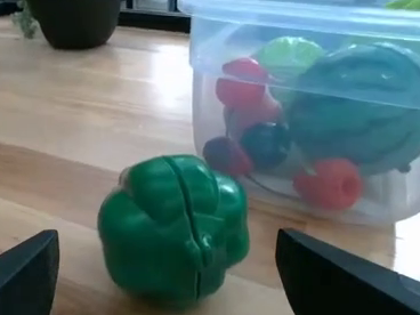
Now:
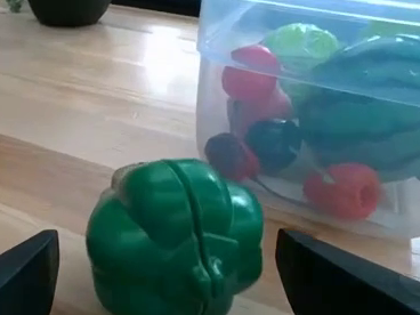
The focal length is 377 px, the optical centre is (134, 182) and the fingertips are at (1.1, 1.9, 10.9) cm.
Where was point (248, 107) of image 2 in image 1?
[241, 113]
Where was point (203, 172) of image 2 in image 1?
[194, 165]
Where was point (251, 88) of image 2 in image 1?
[243, 96]
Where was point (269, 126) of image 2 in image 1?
[261, 129]
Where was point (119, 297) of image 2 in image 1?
[126, 269]
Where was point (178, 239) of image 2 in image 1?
[173, 218]
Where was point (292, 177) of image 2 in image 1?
[284, 174]
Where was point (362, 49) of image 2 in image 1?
[338, 57]
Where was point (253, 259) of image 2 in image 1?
[239, 235]
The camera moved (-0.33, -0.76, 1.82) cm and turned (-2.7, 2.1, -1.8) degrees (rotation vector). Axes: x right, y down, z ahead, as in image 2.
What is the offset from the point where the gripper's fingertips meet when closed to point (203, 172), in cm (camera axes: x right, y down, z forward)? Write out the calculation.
Match in image 1: (194, 165)
Lens distortion: small
Corrected for the turn = (194, 165) rotated by (2.7, -2.1, 1.8) degrees = (181, 149)
Disparity in y = 149 - 172 = -23 px
Pixels from centre = 149 - 182 = -33 px
Depth = (focal length * move down - pixels from centre * move ahead) / disparity = (377 * (-0.76) - (-33) * 1.82) / (-23) = (-286.52 - (-60.06)) / (-23) = -226.46 / (-23) = 9.8 cm
Right of the camera = (x - centre x) * depth / focal length = (203 - 134) * 9.8 / 377 = 1.8 cm
Down from the camera = (y - centre y) * depth / focal length = (172 - 182) * 9.8 / 377 = -0.3 cm
From the fingertips = (right, down, depth) - fingertips = (1.8, -0.3, 9.8) - (1.1, 1.9, 10.9) = (0.7, -2.2, -1.1) cm
Between the fingers? no
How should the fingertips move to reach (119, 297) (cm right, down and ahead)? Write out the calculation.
Match in image 1: (126, 269)
Lens distortion: small
Corrected for the turn = (126, 269) rotated by (2.7, -2.1, 1.8) degrees = (110, 250)
Disparity in y = 250 - 297 = -47 px
Pixels from centre = 250 - 182 = 68 px
Depth = (focal length * move down - pixels from centre * move ahead) / disparity = (377 * (-0.76) - 68 * 1.82) / (-47) = (-286.52 - 123.76) / (-47) = -410.28 / (-47) = 8.7 cm
Right of the camera = (x - centre x) * depth / focal length = (119 - 134) * 8.7 / 377 = -0.3 cm
Down from the camera = (y - centre y) * depth / focal length = (297 - 182) * 8.7 / 377 = 2.7 cm
From the fingertips = (right, down, depth) - fingertips = (-0.3, 2.7, 8.7) - (1.1, 1.9, 10.9) = (-1.4, 0.8, -2.2) cm
Between the fingers? yes
